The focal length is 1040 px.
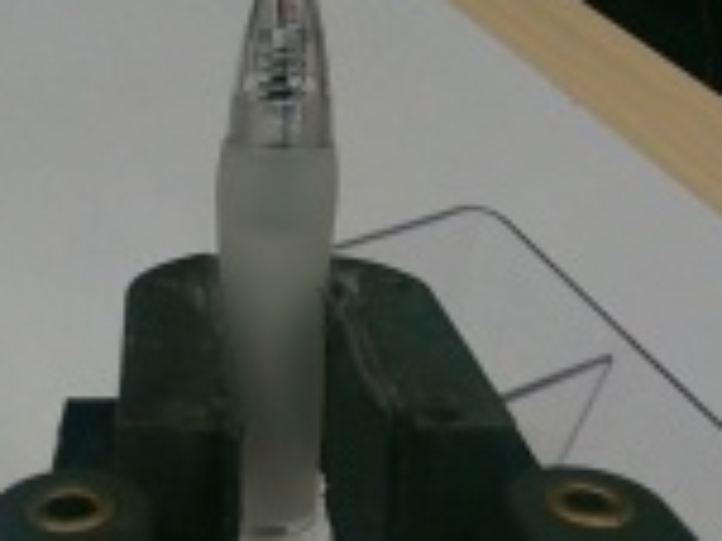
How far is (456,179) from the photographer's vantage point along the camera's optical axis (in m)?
0.409

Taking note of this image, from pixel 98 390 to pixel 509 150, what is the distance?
204 millimetres

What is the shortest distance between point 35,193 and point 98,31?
11.8cm

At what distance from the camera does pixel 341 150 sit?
41.3 centimetres

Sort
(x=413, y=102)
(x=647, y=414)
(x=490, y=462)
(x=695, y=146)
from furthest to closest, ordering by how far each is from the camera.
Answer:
(x=695, y=146) > (x=413, y=102) > (x=647, y=414) > (x=490, y=462)

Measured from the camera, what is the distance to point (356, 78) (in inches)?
17.85

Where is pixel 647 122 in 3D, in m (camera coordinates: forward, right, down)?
(0.500, 0.126, -0.067)

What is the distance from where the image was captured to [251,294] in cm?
8.4

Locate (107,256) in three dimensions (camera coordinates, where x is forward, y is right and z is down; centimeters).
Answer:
(34.5, -8.6, -0.5)

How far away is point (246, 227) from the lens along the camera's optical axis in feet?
0.275

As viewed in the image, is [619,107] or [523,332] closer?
[523,332]

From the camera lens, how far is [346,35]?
480 mm

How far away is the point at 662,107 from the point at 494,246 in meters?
0.312

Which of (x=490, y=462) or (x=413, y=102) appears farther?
(x=413, y=102)

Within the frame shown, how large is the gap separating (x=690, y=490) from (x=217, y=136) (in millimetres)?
254

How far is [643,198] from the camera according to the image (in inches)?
16.53

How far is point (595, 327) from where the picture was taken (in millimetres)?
211
